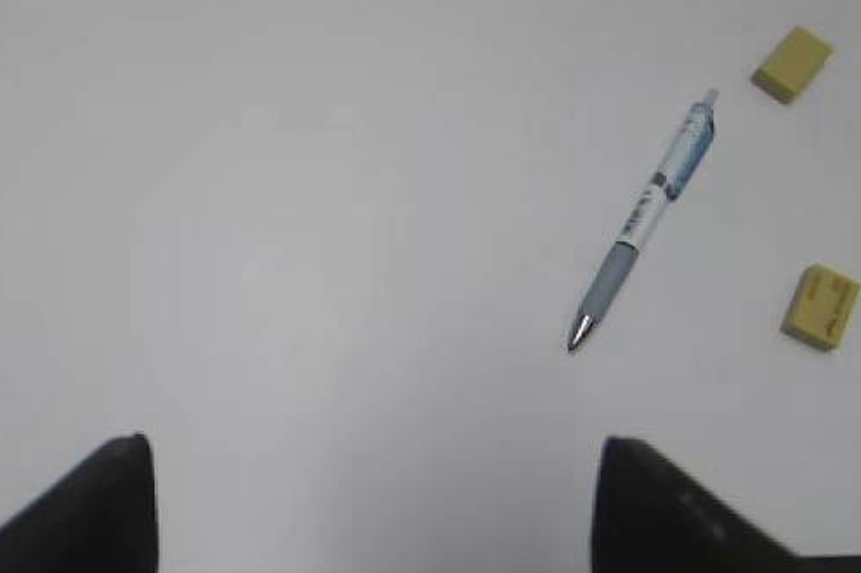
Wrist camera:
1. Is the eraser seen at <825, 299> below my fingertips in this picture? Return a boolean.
False.
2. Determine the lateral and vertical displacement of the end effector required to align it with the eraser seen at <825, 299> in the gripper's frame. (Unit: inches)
Move 8.0 inches right and 2.9 inches down.
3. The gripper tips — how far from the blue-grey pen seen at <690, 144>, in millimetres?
Close to 334 millimetres.
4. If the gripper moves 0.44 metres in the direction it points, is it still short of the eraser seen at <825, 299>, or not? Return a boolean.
False
